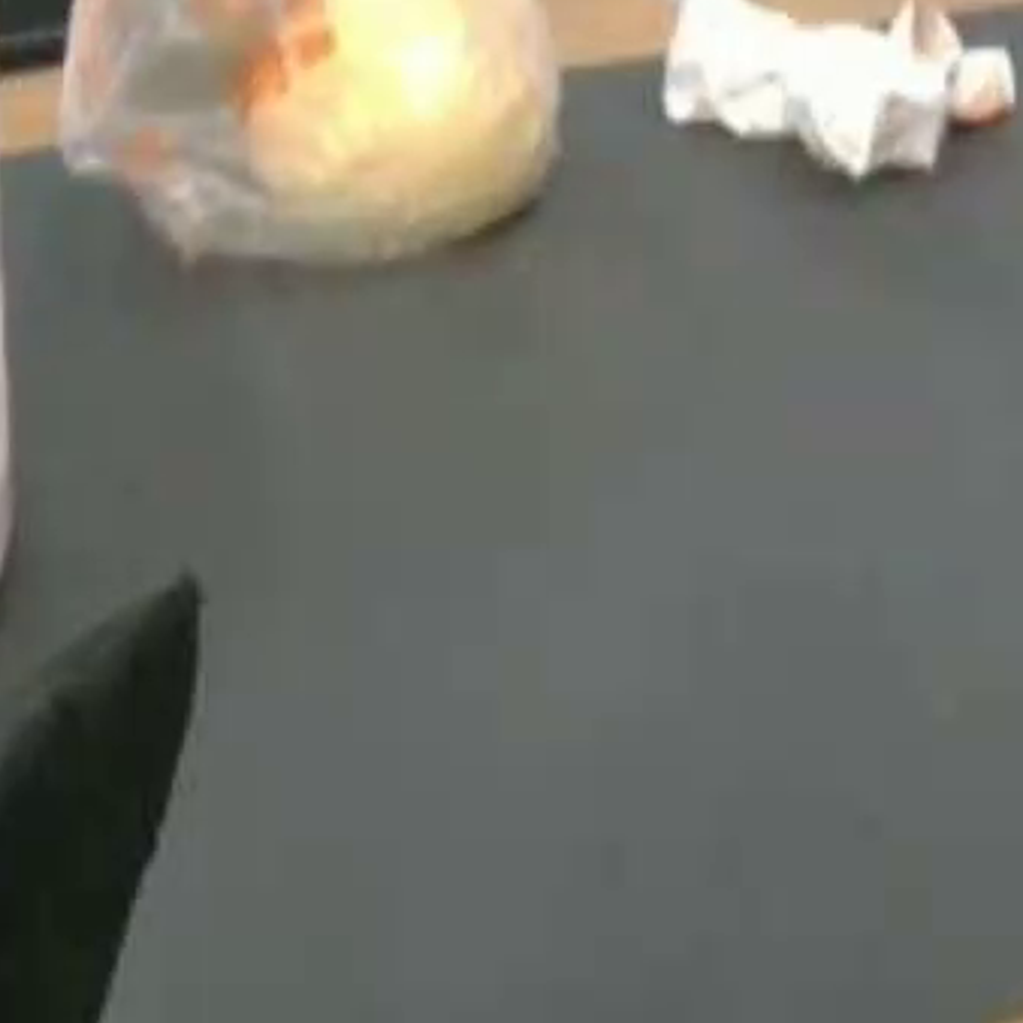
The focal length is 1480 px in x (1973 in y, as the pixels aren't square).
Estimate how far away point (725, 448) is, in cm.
27.7
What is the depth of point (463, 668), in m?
0.22
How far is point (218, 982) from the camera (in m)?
0.17
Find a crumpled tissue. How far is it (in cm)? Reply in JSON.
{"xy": [831, 76], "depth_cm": 41.6}
